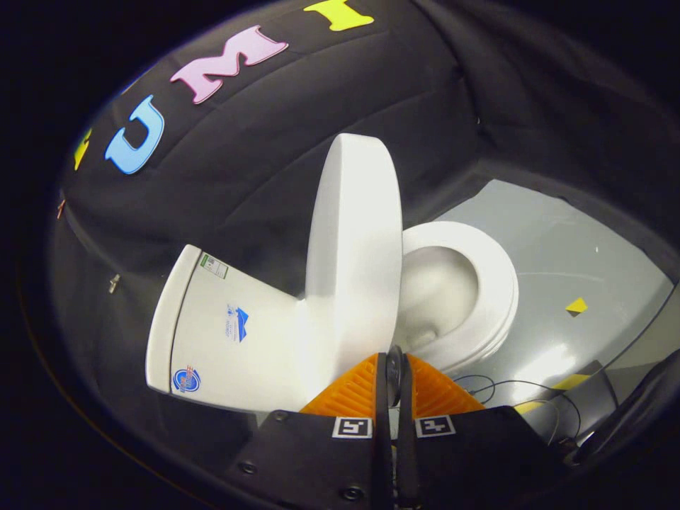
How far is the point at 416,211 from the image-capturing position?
98.1 cm

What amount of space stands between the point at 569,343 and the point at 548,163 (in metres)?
0.747

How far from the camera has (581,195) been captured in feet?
1.560

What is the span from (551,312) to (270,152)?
103.1 cm

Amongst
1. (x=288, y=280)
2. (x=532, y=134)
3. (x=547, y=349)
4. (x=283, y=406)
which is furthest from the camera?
(x=288, y=280)

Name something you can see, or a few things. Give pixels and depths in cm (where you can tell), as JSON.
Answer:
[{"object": "toilet seat", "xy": [497, 283]}, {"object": "small yellow marker", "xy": [576, 306], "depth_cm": 38.0}, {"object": "toilet lid", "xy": [355, 248]}, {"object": "bowl", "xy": [437, 290]}, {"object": "grey floor", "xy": [568, 241], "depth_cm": 48.8}]

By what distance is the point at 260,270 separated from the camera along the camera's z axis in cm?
100.2

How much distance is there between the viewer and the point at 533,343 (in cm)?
42.4

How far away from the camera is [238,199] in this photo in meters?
0.758

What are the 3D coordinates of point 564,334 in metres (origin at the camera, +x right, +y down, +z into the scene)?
(0.596, 0.252, 0.368)

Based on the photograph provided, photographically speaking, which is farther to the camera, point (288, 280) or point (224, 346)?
point (288, 280)

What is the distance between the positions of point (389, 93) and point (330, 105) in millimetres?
209

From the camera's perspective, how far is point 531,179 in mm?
682

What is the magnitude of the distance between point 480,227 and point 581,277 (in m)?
0.441

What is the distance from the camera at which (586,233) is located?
44.5 centimetres

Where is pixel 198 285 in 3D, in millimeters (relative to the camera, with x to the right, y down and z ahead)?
(-283, 61, 392)

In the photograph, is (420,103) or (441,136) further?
(441,136)

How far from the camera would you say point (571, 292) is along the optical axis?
412 millimetres
